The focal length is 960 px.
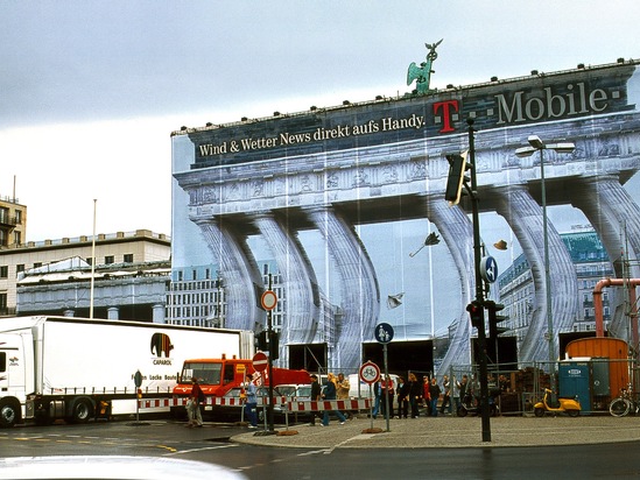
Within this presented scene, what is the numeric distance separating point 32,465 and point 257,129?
55855 millimetres

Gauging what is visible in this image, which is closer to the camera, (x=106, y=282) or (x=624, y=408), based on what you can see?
(x=624, y=408)

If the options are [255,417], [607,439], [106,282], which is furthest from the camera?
[106,282]

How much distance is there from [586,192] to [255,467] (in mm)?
39383

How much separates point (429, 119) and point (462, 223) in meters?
6.26

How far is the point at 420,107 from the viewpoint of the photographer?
55439mm

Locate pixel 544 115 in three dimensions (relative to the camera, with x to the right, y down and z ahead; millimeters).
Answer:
(12349, -6815, 52725)

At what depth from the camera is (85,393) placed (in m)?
33.5

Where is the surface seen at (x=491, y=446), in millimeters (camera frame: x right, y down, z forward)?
(3425, 4135, 19191)

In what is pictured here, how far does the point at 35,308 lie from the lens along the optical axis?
70.1 meters

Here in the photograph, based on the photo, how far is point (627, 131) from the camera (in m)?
51.1

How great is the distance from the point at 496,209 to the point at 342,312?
10.8 metres

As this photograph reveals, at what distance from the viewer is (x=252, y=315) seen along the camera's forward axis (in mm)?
59166

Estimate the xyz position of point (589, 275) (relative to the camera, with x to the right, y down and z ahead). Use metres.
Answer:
(14.26, 1.88, 50.89)

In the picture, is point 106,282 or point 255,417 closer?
point 255,417

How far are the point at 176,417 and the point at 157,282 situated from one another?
29.5 metres

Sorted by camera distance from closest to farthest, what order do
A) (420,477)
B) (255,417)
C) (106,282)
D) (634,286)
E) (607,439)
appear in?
(420,477) → (607,439) → (255,417) → (634,286) → (106,282)

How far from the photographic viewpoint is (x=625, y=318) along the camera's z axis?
48.0m

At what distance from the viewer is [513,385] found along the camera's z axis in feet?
113

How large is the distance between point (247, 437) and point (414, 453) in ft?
22.5

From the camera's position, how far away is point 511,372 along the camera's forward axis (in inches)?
1312

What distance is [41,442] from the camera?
23.2 meters
